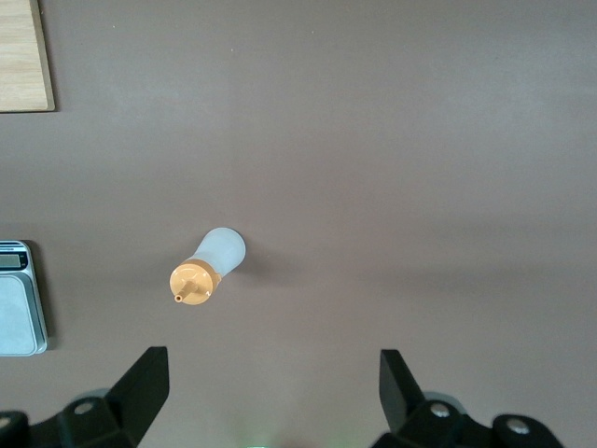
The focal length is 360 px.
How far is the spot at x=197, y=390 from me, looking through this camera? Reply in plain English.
Looks like 64.8 cm.
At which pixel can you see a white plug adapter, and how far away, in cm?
I don't see a white plug adapter.
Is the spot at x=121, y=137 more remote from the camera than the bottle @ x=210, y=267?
Yep.
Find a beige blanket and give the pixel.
I don't see the beige blanket anywhere in the frame.
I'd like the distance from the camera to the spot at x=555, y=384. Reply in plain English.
The spot at x=555, y=384 sits about 61.0 cm away.
